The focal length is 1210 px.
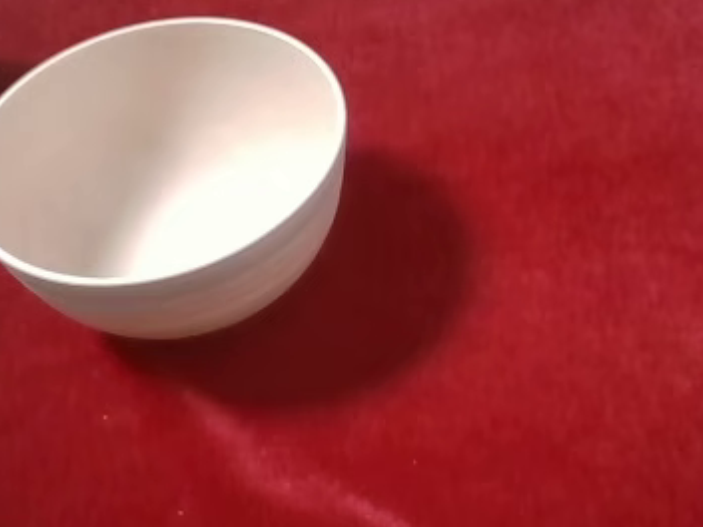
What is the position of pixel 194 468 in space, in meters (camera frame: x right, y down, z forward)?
(-0.058, 0.076, 0.456)

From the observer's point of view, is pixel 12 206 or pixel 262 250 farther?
pixel 12 206

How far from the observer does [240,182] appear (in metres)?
0.54

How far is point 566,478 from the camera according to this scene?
0.43m

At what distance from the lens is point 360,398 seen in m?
0.47

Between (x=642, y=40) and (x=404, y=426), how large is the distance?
246mm

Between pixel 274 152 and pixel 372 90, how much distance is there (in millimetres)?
78

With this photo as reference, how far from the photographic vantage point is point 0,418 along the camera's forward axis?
1.594 feet

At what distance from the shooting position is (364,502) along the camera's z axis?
0.44 meters

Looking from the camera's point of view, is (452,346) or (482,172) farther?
(482,172)

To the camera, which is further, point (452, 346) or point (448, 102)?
point (448, 102)

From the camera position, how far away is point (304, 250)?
46.9cm

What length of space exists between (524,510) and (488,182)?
166 millimetres

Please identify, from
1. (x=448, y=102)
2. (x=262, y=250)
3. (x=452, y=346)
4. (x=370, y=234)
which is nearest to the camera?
(x=262, y=250)

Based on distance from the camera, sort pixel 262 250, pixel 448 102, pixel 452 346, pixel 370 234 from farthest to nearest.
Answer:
1. pixel 448 102
2. pixel 370 234
3. pixel 452 346
4. pixel 262 250

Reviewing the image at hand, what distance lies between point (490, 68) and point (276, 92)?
0.12 m

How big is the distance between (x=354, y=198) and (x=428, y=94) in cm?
7.5

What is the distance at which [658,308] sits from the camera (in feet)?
1.56

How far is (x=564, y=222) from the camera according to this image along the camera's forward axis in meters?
0.51

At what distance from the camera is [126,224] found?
538 mm

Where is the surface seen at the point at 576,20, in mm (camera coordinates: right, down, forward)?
(112, -121, 605)

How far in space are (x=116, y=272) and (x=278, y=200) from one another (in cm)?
7.5

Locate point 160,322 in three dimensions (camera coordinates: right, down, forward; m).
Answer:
(-0.070, 0.022, 0.452)
